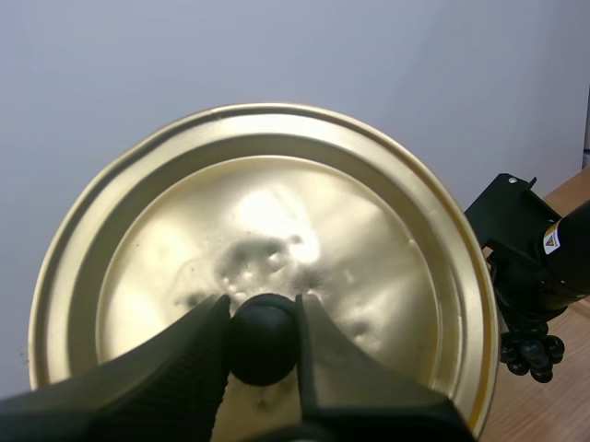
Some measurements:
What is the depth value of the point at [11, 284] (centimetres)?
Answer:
It's 35 centimetres away.
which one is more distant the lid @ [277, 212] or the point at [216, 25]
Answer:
The point at [216, 25].
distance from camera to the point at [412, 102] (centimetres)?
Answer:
The depth is 47 centimetres.
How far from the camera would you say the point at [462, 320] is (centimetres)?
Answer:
The point at [462, 320] sits about 14 centimetres away.
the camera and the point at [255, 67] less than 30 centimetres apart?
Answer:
No.
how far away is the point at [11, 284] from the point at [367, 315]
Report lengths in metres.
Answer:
approx 0.38 metres
